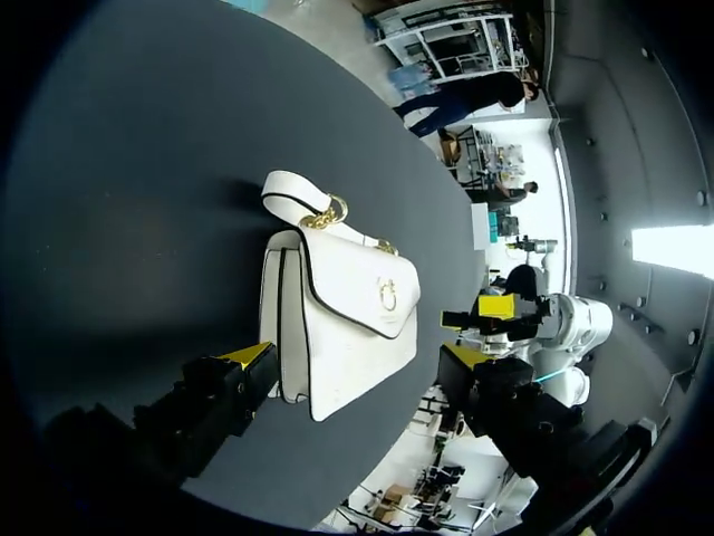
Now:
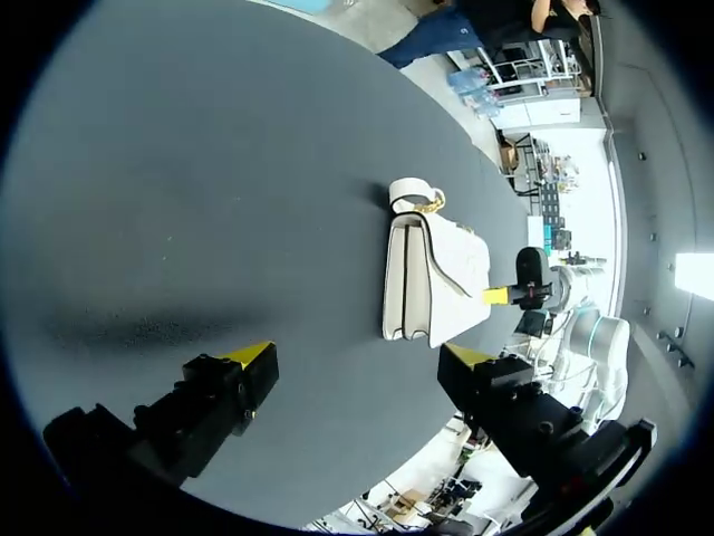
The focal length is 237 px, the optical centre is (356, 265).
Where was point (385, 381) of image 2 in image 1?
hidden
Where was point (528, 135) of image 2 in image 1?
[470, 127]
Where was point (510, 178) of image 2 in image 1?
[452, 169]
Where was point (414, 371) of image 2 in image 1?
hidden
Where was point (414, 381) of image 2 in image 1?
hidden
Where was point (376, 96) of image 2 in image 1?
[282, 72]
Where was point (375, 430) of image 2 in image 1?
[318, 453]
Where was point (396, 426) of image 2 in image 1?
[344, 443]
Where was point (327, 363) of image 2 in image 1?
hidden
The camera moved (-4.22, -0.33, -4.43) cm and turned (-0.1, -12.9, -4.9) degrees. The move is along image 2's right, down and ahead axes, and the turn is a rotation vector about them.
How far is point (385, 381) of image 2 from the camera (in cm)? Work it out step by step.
Same point in image 1: hidden, so can't triangulate
Estimated depth ≈ 27.3 cm
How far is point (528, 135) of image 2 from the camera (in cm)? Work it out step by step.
Same point in image 1: (470, 127)
Lens distortion: too large to triangulate
Estimated depth ≈ 352.9 cm
